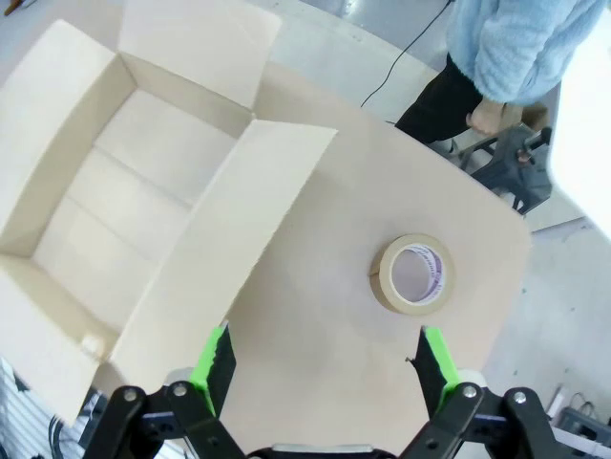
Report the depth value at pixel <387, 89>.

60.4 inches.

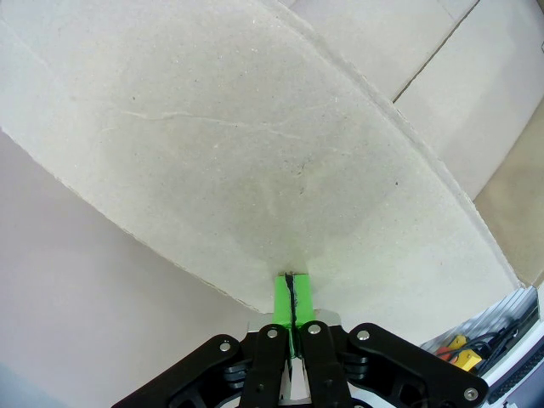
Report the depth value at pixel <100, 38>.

3.4 inches.

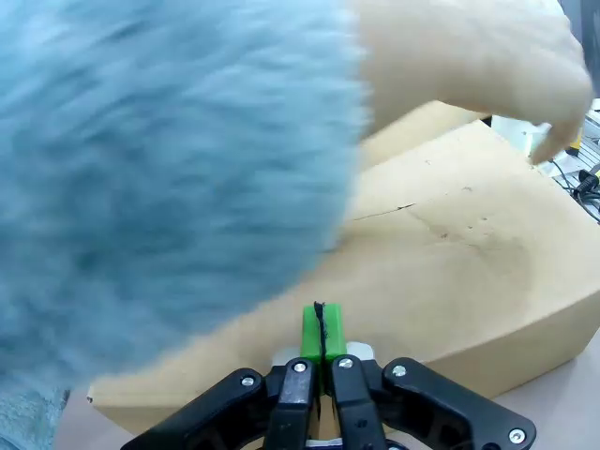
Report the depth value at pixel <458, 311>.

6.5 inches.

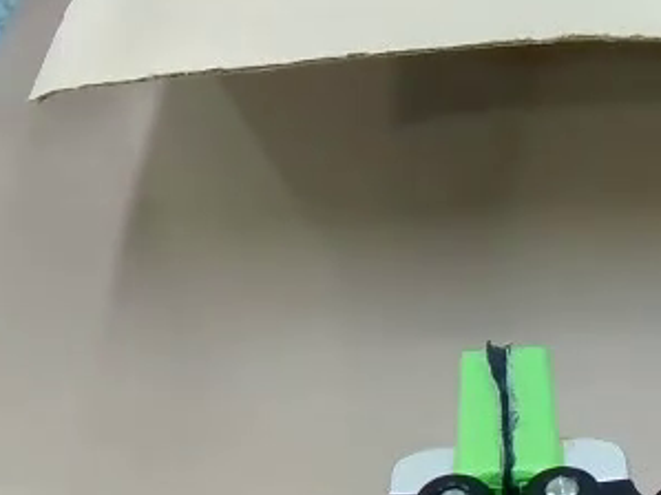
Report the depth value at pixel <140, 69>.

10.9 inches.

